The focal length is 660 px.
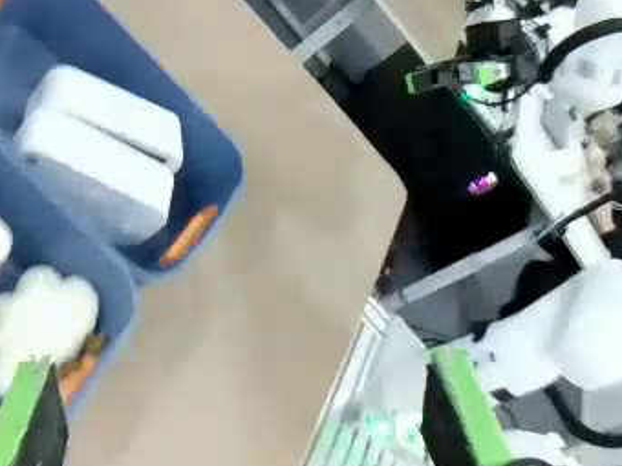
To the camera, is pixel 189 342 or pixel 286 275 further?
pixel 286 275

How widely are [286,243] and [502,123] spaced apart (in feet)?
4.431

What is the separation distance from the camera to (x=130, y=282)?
44.7 centimetres

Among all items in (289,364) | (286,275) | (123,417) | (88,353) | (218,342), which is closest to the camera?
(88,353)

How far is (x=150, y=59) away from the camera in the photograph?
574mm

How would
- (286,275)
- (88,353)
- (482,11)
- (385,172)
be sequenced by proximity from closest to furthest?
(88,353) → (286,275) → (482,11) → (385,172)

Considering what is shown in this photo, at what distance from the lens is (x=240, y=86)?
820mm

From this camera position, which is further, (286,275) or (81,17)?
(286,275)

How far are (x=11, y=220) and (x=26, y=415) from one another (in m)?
0.377

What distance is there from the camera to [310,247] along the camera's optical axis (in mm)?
777

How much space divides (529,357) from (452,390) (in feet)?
2.508

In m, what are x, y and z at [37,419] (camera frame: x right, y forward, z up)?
(-0.053, 0.120, -0.038)

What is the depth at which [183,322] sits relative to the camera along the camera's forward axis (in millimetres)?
591

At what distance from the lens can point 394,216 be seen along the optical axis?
0.959m

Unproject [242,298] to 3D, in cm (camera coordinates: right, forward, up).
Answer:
(-6.8, 66.0, -6.6)

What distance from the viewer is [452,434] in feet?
0.413

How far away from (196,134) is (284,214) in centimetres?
19.4

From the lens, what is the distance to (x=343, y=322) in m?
0.761

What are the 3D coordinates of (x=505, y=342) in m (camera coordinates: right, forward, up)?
(0.268, 0.877, -0.151)

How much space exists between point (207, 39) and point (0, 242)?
499 mm

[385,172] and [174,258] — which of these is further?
[385,172]

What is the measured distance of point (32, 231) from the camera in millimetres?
453

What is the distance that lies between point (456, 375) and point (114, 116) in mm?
445
